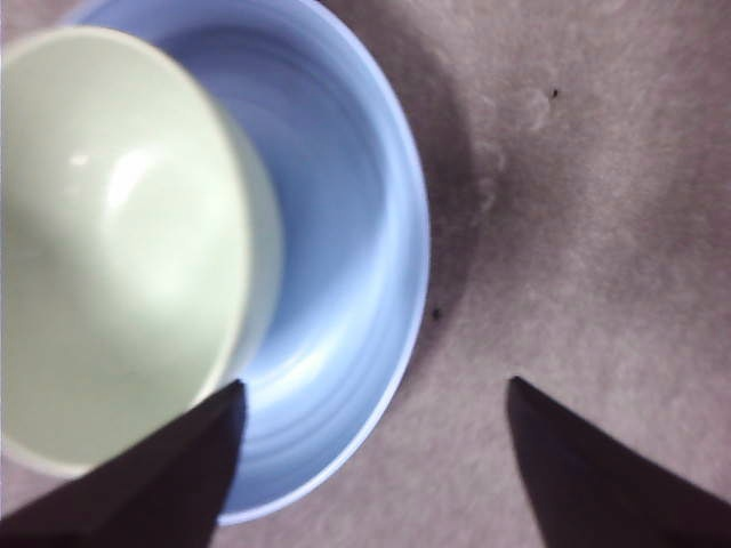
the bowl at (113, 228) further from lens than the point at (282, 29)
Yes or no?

Yes.

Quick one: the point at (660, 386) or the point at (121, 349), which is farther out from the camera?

The point at (121, 349).

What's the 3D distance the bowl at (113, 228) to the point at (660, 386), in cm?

Around 21.9 centimetres.

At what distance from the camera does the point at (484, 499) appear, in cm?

Around 18.3 centimetres.

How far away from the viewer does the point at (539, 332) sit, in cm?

Around 17.6 centimetres.

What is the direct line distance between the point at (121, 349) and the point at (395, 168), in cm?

Around 13.7 centimetres.

